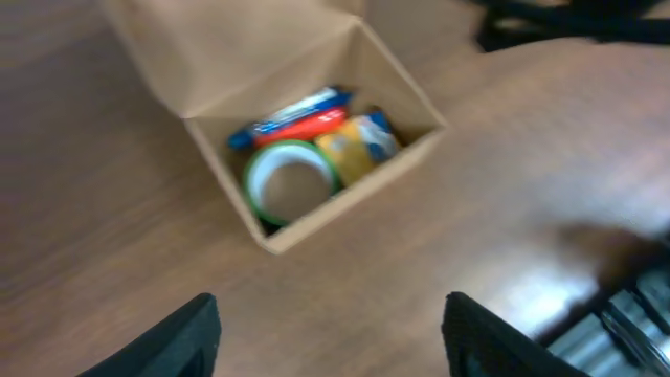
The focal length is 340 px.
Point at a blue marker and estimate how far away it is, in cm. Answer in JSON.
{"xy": [329, 98], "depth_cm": 39.0}
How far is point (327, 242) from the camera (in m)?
0.37
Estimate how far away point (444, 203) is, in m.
0.39
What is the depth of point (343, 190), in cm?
37.5
